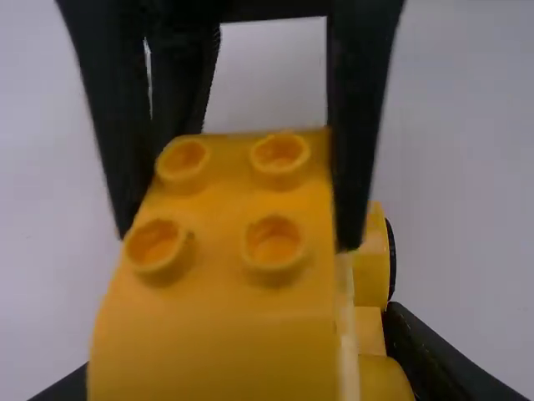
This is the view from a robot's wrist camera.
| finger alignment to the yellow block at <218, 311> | Left: 1cm / up: 4cm |
